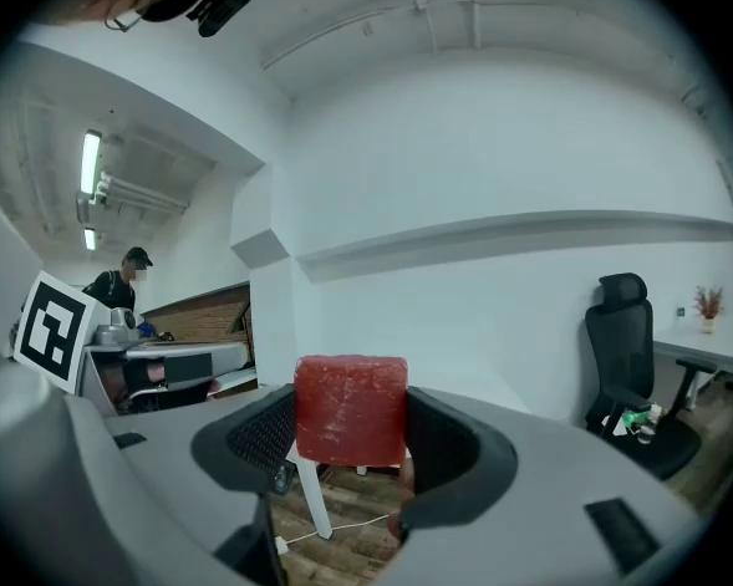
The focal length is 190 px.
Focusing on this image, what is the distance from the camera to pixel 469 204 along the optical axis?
752mm

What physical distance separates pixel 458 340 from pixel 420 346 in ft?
0.650

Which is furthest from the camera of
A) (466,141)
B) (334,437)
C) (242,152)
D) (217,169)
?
(217,169)

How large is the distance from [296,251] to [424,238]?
72.5 centimetres

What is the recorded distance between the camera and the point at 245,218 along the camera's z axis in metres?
0.991

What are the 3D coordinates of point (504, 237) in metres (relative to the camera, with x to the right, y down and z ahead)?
(0.703, -0.283, 0.822)

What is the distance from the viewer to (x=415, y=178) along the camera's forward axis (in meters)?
0.840

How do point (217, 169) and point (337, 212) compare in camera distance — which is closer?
point (337, 212)

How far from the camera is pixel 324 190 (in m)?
1.006

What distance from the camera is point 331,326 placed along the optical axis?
1121 mm

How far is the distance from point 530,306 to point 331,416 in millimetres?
1071

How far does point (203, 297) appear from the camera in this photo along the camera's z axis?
166.1 centimetres

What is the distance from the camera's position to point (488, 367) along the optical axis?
2.707ft

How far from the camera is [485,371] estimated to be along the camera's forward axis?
82.8cm

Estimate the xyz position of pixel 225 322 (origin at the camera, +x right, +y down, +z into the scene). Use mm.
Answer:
(-1316, 282, 1496)

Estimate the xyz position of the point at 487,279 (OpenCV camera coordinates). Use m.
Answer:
(0.599, -0.068, 0.850)

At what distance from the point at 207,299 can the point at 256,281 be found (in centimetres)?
110.7

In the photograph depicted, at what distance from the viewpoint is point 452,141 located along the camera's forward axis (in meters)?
0.779

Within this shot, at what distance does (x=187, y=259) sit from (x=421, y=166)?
8.162 ft

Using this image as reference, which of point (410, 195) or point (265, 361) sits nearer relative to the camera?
point (410, 195)

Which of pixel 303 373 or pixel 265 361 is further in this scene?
pixel 265 361

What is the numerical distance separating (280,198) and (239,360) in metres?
1.110

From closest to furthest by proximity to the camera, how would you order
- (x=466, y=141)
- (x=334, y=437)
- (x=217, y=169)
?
(x=334, y=437) → (x=466, y=141) → (x=217, y=169)
